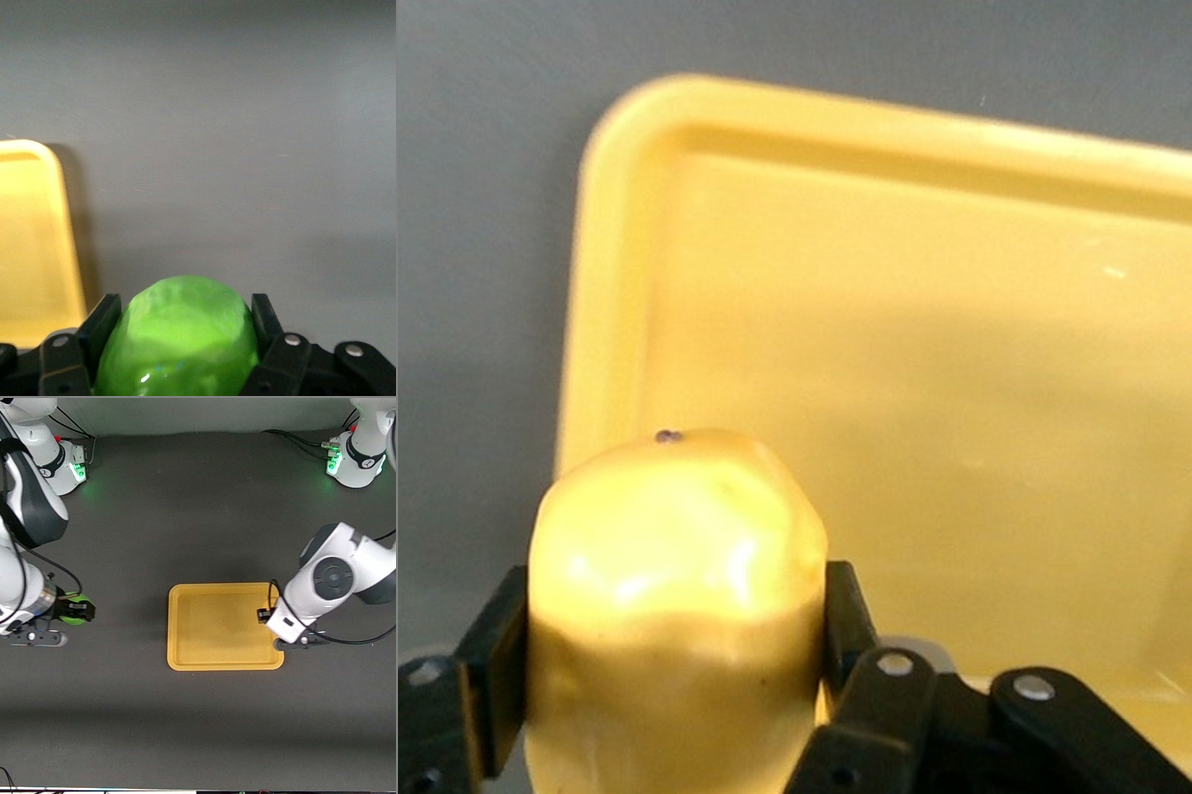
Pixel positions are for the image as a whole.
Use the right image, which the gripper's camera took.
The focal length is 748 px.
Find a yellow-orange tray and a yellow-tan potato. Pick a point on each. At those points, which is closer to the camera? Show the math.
Yellow-orange tray: pixel (993, 381), depth ≈ 29.7 cm
Yellow-tan potato: pixel (676, 554), depth ≈ 12.0 cm
Depths: 12.0 < 29.7
Closer: yellow-tan potato
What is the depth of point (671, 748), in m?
0.120
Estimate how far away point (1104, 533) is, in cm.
31.7
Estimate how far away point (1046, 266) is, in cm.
28.8
